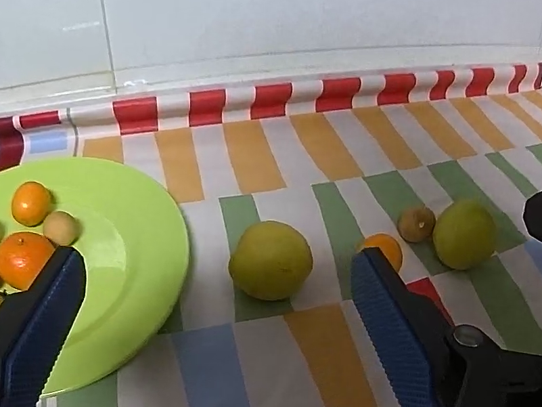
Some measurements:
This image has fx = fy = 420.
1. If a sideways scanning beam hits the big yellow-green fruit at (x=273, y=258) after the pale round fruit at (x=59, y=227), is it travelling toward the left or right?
right
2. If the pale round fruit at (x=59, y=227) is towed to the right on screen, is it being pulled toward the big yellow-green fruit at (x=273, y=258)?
yes
